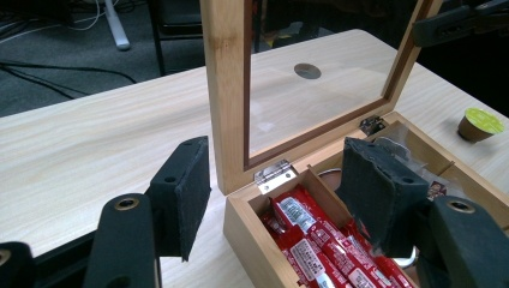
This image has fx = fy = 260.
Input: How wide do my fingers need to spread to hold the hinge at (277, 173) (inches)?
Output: around 0.7 in
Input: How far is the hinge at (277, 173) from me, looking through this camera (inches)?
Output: around 8.9 in
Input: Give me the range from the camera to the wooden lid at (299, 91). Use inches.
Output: around 8.4 in
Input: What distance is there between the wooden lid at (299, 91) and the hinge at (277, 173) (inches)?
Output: around 2.8 in
